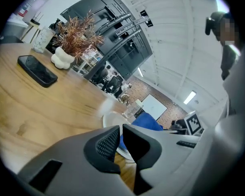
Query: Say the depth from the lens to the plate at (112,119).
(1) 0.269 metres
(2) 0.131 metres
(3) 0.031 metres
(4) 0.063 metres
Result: (1)
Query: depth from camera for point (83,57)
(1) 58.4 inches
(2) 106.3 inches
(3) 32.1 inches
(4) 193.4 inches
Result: (1)
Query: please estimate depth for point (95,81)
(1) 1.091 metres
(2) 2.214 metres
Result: (2)
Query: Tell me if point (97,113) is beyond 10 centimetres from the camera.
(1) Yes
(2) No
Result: (1)
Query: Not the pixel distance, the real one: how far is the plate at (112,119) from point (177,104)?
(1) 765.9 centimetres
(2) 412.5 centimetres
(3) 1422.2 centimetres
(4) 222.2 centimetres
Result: (2)
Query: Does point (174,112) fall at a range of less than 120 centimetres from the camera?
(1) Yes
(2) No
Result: (2)
